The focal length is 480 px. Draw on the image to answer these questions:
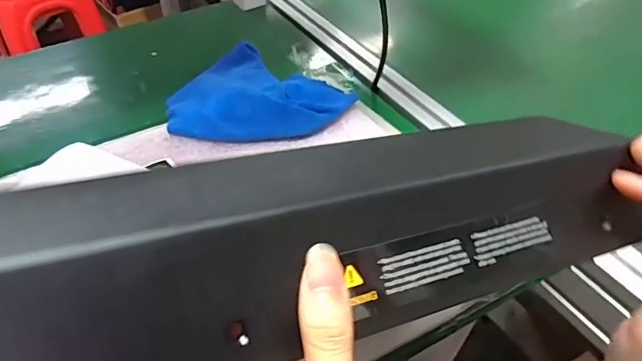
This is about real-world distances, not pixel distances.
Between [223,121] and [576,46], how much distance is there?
672mm

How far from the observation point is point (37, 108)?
21.64 inches

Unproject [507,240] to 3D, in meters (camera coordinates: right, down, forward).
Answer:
(0.079, 0.026, 0.213)

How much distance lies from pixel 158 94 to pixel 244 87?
0.125m

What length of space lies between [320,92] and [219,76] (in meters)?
0.127

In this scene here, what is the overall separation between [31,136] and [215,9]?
1.105 ft

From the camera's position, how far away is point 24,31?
4.578 ft

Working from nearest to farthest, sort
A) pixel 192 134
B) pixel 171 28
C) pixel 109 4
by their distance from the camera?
pixel 192 134 < pixel 171 28 < pixel 109 4

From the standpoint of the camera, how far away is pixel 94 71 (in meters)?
0.600

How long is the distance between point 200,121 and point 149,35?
0.233 m

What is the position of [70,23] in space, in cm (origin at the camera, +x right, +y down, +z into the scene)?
(-88.5, -55.0, 163.7)

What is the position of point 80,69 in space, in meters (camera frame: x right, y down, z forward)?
(-0.314, -0.143, 0.600)

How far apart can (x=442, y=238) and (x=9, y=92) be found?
58.3 cm

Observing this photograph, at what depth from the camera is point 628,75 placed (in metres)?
0.820

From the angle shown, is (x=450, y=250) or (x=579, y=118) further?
(x=579, y=118)

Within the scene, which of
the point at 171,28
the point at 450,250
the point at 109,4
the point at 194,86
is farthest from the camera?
the point at 109,4

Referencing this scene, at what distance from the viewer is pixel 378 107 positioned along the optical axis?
23.17 inches

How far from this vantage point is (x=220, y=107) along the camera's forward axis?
51.6 cm

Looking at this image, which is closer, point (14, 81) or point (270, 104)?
point (270, 104)

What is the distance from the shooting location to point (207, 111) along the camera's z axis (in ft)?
1.689

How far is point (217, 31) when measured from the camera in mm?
681

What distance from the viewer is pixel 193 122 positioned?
508 mm

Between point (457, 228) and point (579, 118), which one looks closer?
point (457, 228)
